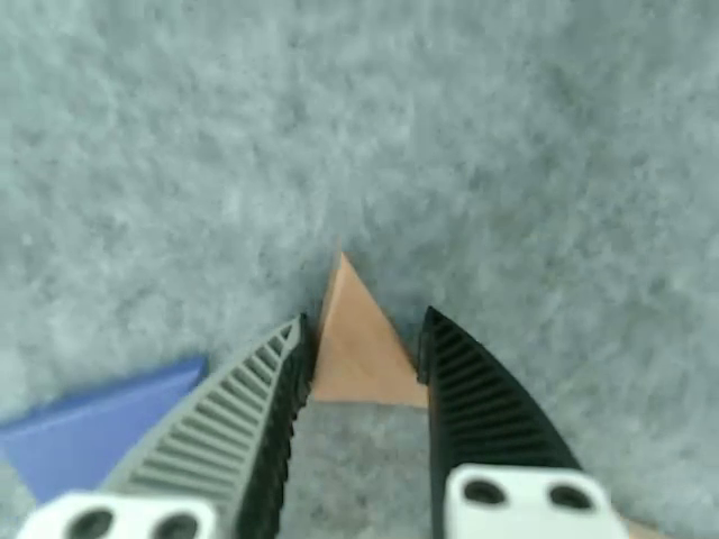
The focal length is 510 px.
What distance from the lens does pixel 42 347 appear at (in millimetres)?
108

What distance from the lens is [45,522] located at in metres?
0.066

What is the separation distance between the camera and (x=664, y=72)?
0.341 feet

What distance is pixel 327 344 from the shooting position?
11.0 cm

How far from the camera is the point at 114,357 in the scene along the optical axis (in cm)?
11.0

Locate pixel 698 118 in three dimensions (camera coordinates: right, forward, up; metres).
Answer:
(0.074, 0.108, 0.031)

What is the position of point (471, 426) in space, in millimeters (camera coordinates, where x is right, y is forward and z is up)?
(21, 88, -28)

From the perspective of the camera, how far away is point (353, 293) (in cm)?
10.8

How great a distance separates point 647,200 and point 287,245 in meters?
0.080

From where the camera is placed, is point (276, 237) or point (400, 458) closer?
point (276, 237)

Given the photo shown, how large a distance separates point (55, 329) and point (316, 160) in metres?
0.065

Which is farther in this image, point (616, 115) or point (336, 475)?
point (336, 475)

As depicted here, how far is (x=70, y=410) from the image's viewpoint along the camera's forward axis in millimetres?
109

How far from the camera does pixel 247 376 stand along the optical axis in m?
0.098

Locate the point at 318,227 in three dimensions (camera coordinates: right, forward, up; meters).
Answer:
(-0.006, 0.108, 0.008)

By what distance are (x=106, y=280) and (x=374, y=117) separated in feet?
0.208

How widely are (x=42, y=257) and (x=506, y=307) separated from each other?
0.326ft

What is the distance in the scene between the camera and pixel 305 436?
12.4 cm

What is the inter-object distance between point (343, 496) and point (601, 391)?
71mm

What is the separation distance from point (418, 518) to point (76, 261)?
10.6 centimetres
